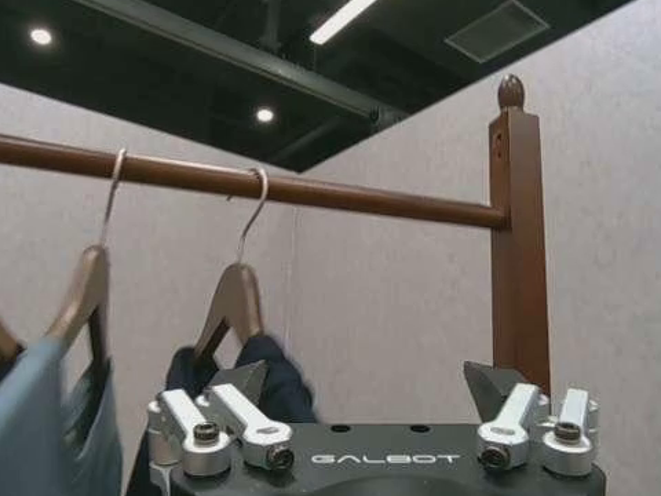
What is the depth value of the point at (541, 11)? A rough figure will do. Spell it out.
Twelve feet
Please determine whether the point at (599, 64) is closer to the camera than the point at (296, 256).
Yes
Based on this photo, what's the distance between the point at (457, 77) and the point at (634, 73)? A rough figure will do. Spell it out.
Twelve feet
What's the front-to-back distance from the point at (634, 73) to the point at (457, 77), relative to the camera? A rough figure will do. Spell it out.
Twelve feet
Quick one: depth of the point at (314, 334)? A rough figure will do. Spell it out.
Seven feet
